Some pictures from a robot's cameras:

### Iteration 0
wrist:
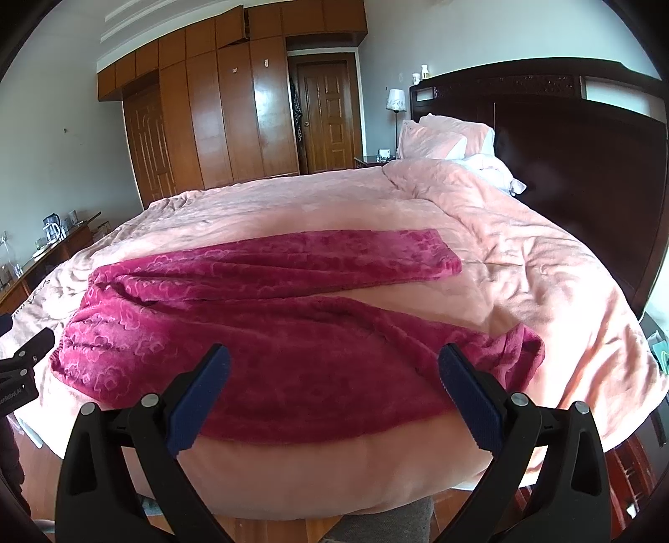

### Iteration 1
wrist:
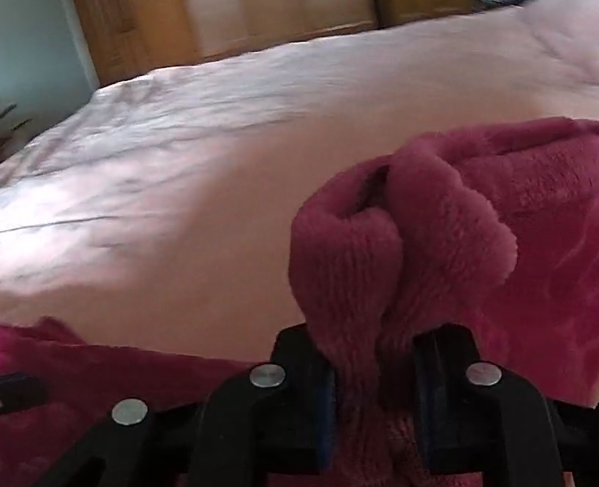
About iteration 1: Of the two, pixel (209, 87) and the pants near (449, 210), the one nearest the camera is the pants near (449, 210).
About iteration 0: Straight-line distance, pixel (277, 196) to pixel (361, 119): 2.742 metres.
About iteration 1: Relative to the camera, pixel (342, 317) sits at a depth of 0.090 metres.
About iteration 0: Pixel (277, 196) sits 1.167 metres from the camera.
